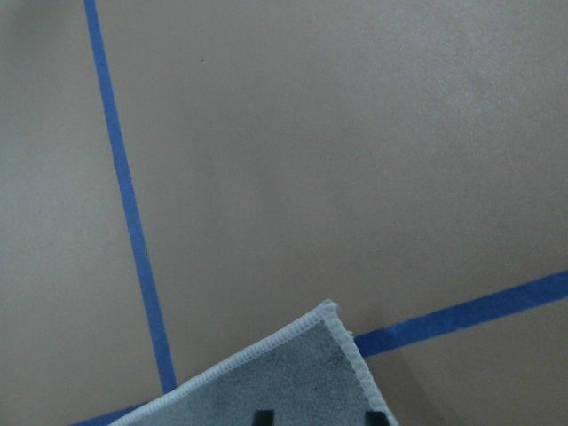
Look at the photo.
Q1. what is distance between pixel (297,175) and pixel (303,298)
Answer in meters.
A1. 0.06

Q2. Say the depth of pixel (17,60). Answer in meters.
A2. 0.32

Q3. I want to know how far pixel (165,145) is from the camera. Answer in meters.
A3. 0.25

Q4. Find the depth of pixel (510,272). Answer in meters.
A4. 0.17

